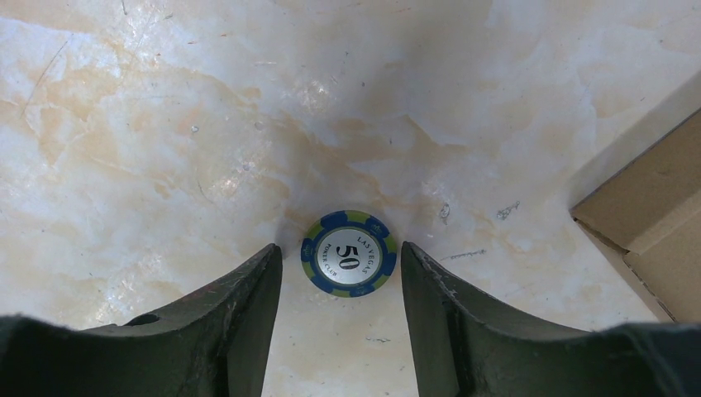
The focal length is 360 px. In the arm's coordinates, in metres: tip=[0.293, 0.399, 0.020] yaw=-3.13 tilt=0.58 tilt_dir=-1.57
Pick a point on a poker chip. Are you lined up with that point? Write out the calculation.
Poker chip: pixel (349, 246)
Spot straight below the gripper: (341, 250)
Gap right in the picture ~ 0.003 m
Gap up in the picture ~ 0.003 m
Picture right, in the arm's axes = (cos(yaw), sin(yaw)) = (cos(-3.13), sin(-3.13)) = (-1.000, -0.012)
Picture up, in the arm's axes = (-sin(yaw), cos(yaw)) = (0.012, -1.000)
Move = gap right * picture right + gap up * picture up = 0.003 * (-1.000, -0.012) + 0.003 * (0.012, -1.000) = (-0.003, -0.003) m
Target = tip + move = (0.293, 0.399) + (-0.003, -0.003) = (0.290, 0.396) m
Distance to move = sqrt((-0.003)**2 + (-0.003)**2) = 0.004 m
Lined up (within 0.02 m)? 0.004 < 0.02, so yes
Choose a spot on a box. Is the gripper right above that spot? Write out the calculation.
Box: pixel (641, 211)
Spot straight below the gripper: (341, 250)
Gap right in the picture ~ 0.101 m
Gap up in the picture ~ 0.026 m
Picture right, in the arm's axes = (cos(yaw), sin(yaw)) = (cos(-3.13), sin(-3.13)) = (-1.000, -0.012)
Picture up, in the arm's axes = (-sin(yaw), cos(yaw)) = (0.012, -1.000)
Move = gap right * picture right + gap up * picture up = 0.101 * (-1.000, -0.012) + 0.026 * (0.012, -1.000) = (-0.101, -0.027) m
Target = tip + move = (0.293, 0.399) + (-0.101, -0.027) = (0.192, 0.372) m
Distance to move = sqrt((-0.101)**2 + (-0.027)**2) = 0.105 m
Lined up (within 0.02 m)? 0.105 >= 0.02, so no
